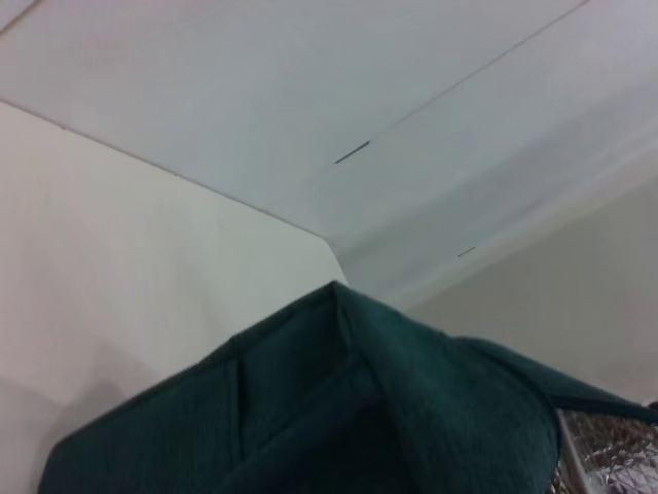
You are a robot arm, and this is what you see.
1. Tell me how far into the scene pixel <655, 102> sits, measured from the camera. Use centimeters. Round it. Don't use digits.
ninety-five centimetres
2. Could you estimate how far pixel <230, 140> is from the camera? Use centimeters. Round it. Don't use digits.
fifty-four centimetres
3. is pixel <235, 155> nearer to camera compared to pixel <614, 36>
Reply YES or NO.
YES
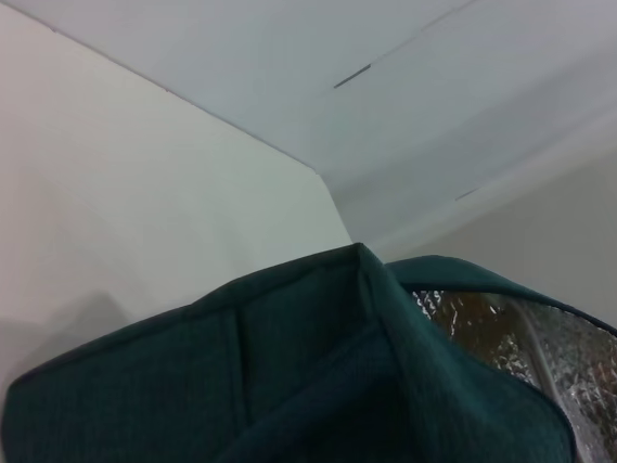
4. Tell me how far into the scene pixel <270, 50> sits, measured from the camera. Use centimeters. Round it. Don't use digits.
fifty-six centimetres
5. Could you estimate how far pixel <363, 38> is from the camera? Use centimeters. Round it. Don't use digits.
sixty-one centimetres
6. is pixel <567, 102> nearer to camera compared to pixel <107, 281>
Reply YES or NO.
NO
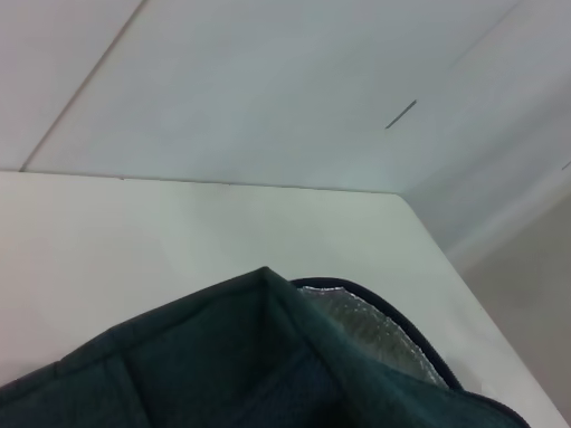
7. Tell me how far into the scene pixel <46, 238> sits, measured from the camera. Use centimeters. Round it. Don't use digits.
forty-four centimetres
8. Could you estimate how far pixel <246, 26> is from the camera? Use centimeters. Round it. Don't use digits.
forty-five centimetres
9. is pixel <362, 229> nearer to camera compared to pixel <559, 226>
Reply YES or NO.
YES
